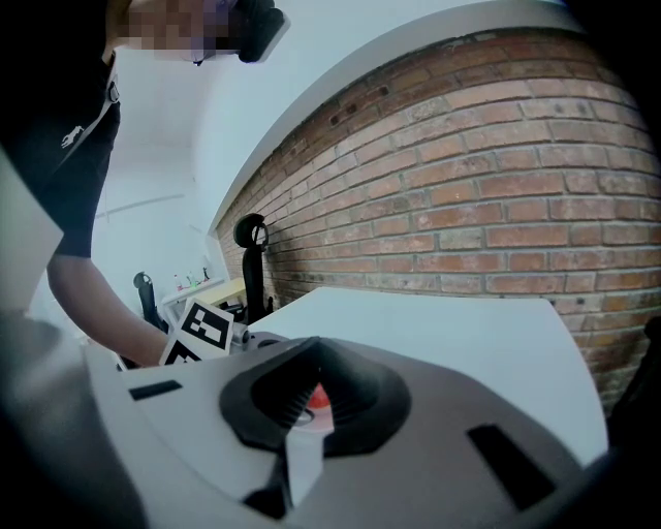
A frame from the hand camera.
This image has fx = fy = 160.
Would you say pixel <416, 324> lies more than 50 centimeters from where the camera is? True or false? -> False
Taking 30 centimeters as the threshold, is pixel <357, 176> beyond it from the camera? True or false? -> True
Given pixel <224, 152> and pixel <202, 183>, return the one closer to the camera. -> Pixel <224, 152>, I think.
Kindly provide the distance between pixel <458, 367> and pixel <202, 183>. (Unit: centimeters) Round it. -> Roughly 217 centimeters in a straight line.
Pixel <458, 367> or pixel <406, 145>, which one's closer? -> Closer: pixel <458, 367>
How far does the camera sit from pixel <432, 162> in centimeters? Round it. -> 30 centimeters from the camera.
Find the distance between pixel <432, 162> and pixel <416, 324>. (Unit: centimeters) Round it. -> About 39 centimeters.
